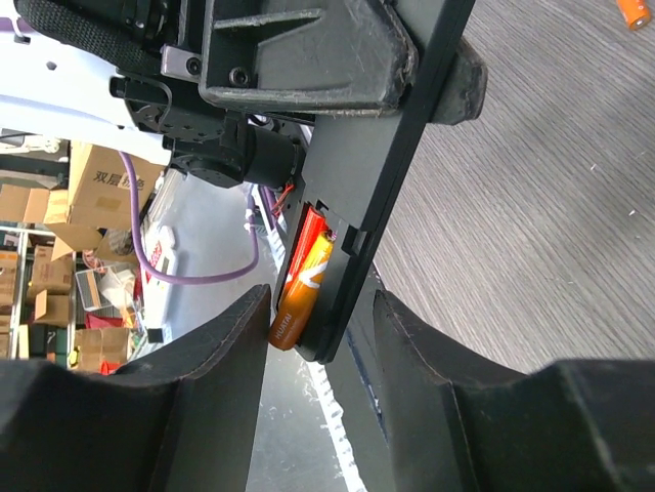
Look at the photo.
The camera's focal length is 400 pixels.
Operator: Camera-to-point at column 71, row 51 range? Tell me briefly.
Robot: The point at column 71, row 51 sits about 0.243 m away.
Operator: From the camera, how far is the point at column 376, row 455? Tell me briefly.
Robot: Looks like 0.331 m.
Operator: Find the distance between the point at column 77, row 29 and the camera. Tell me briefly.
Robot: 0.188 m.
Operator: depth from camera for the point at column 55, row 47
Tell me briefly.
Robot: I'd estimate 0.240 m.
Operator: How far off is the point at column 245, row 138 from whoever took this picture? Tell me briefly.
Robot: Its depth is about 0.398 m.
